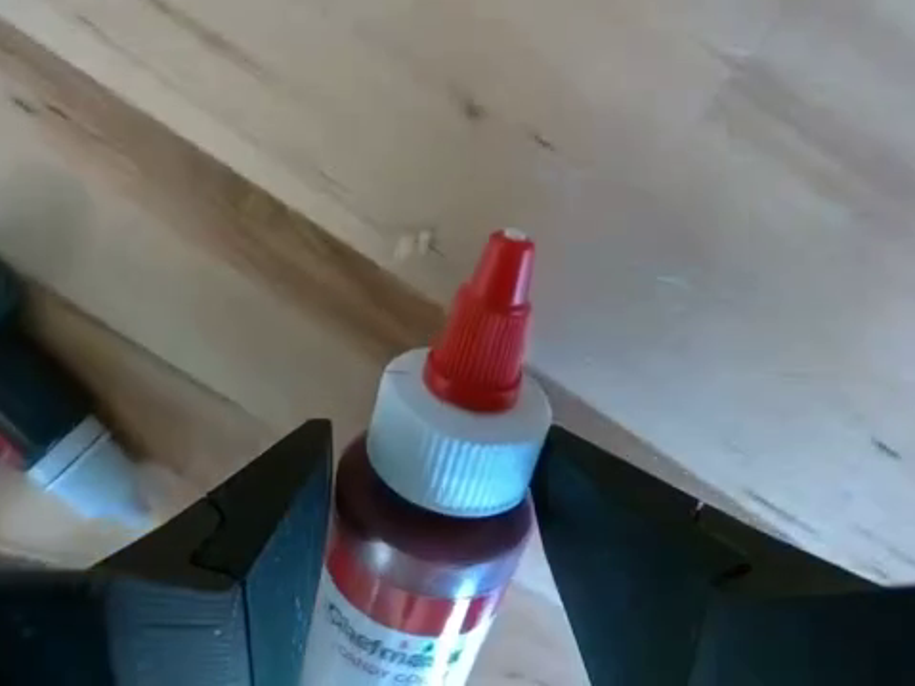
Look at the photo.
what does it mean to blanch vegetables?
boil them briefly, then cool in ice water
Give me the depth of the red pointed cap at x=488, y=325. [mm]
87 mm.
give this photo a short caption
a gripper and a little squeeze bottle above a wooden surface.
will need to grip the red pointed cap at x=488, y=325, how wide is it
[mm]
11 mm.
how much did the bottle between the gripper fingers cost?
i can't tell the price from the photo.
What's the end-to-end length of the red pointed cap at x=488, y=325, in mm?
26 mm.
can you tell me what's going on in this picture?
a dark gripper has its two fingers on either side of a small bottle with a red pointed tip, over a light wooden surface, with another dark, white-tipped item off to the left.
